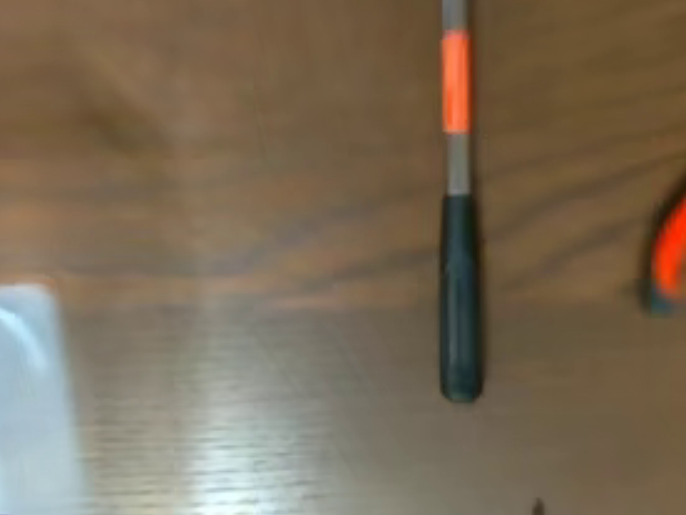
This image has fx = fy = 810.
[request] How far is point (x=309, y=414) from me, looking through this camera?
[reply] ~32.7 centimeters
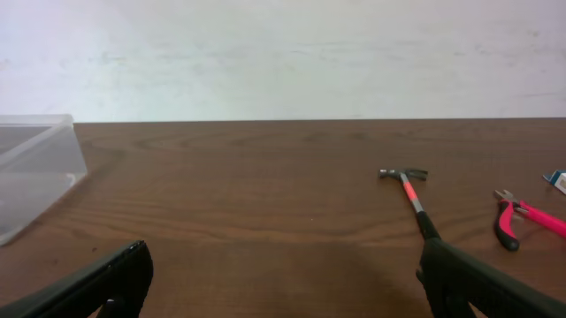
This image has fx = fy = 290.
[request] How far is point (x=516, y=137) from me, looking through this camera?
[reply] ~51.2 centimeters
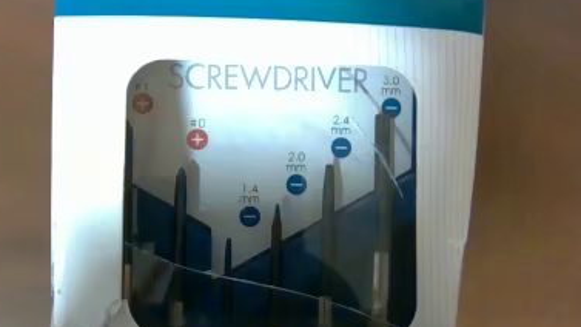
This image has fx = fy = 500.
[request] How far is point (x=108, y=133) from me, looking through this camera?
[reply] ~8.1 centimeters
